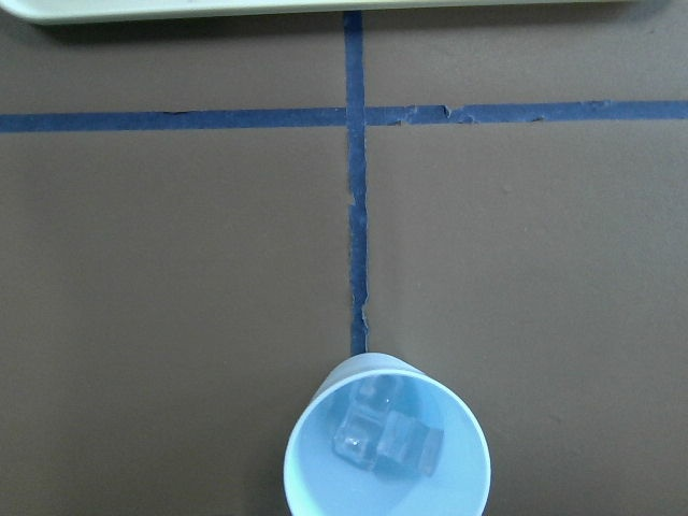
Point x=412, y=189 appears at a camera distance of 26.5 centimetres.
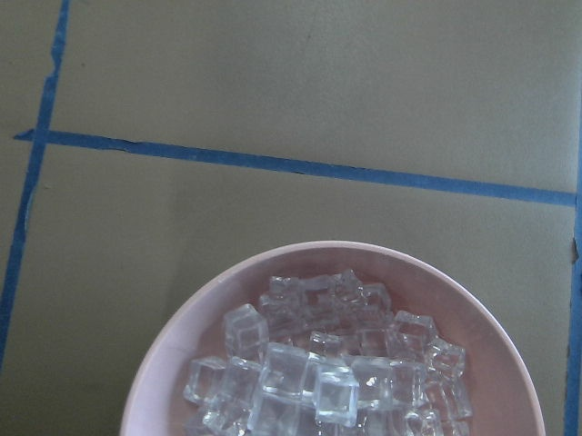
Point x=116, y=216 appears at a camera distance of 30.5 centimetres.
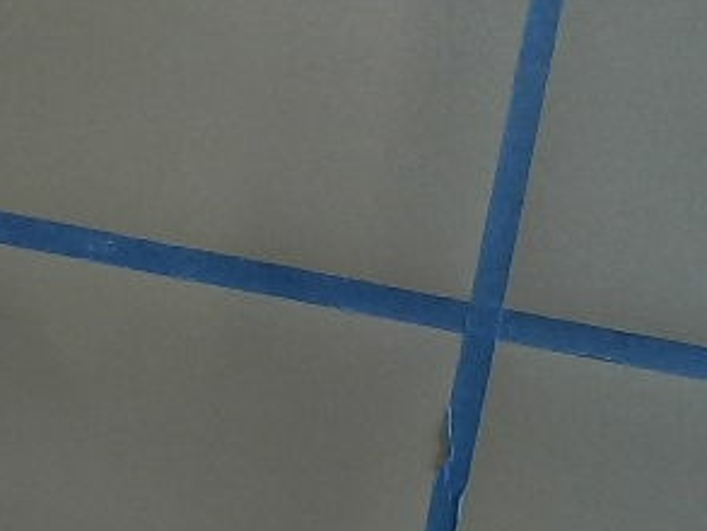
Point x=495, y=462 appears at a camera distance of 33.4 centimetres.
